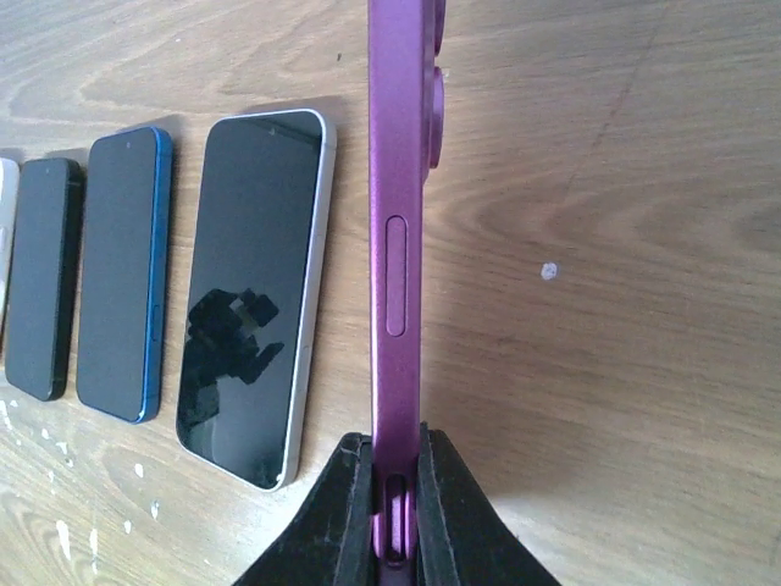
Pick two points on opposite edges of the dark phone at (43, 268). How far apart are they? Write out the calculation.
Real span ≈ 14.5 cm
Edge pixels: (33, 396), (53, 159)
Apparent span = √((53 − 33)² + (396 − 159)²) = 238 px
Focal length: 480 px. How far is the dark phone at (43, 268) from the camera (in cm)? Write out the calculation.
Distance = focal length × real span / apparent span = 480 × 14.5 / 238 = 29.2 cm
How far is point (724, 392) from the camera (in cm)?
11.4
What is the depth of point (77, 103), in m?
0.29
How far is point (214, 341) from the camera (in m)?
0.20
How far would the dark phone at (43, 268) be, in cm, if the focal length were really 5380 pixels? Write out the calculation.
Distance = focal length × real span / apparent span = 5380 × 14.5 / 238 = 327.8 cm
